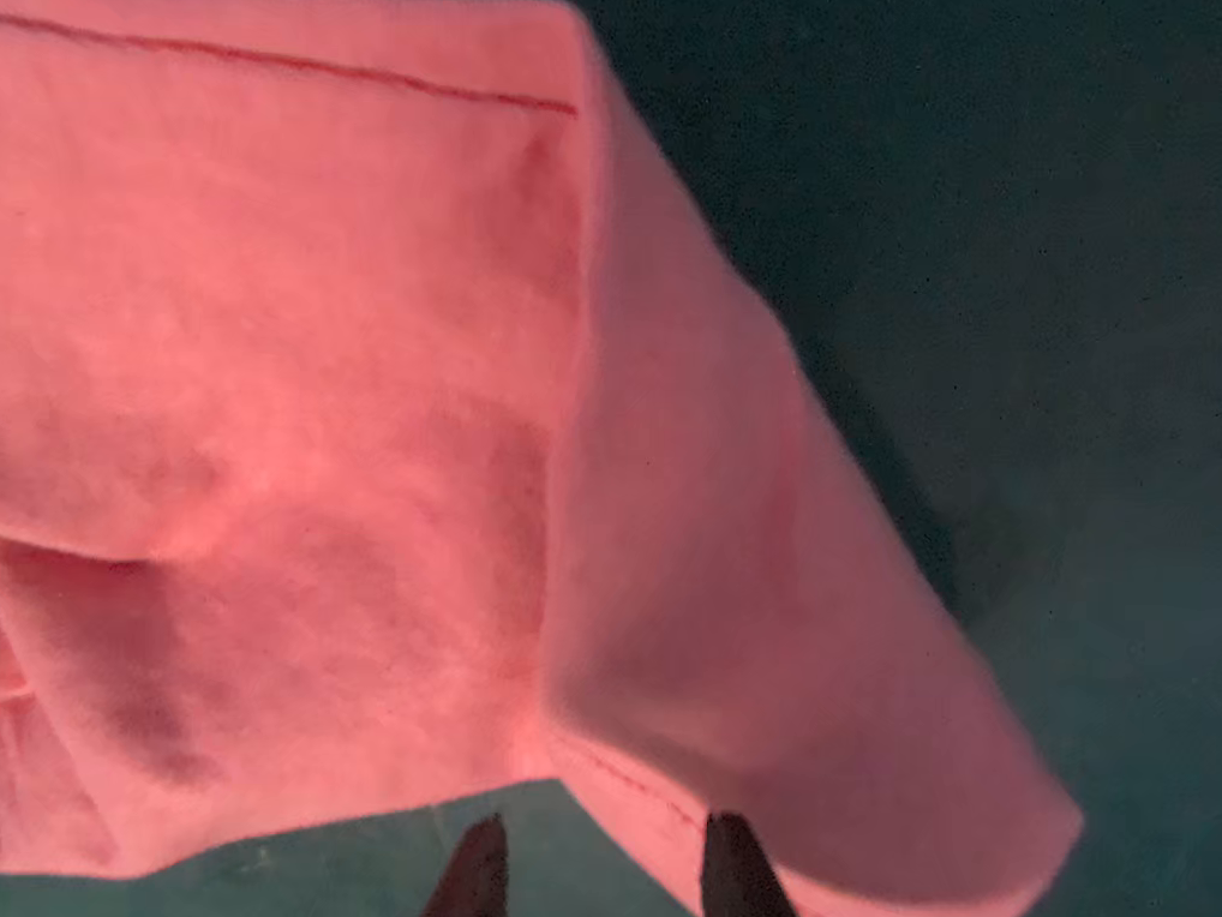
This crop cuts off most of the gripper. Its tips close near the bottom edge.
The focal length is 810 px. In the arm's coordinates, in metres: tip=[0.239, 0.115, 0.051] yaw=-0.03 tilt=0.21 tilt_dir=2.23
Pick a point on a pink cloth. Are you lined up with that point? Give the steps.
Pink cloth: at (135, 430)
Where the gripper would land: (608, 662)
Error right in the picture ≈ -0.062 m
Error up in the picture ≈ 0.043 m
Picture right, in the arm's axes = (cos(yaw), sin(yaw)) = (cos(-0.03), sin(-0.03)) = (1.000, -0.030)
Picture up, in the arm's axes = (-sin(yaw), cos(yaw)) = (0.030, 1.000)
Move = error right · picture right + error up · picture up = -0.062 · (1.000, -0.030) + 0.043 · (0.030, 1.000) = (-0.061, 0.045) m
New position = tip + move = (0.239, 0.115) + (-0.061, 0.045) = (0.178, 0.160) m
Length of the move = √((-0.061)² + 0.045²) = 0.076 m
Lined up (within 0.02 m)? 0.076 ≥ 0.02, so no
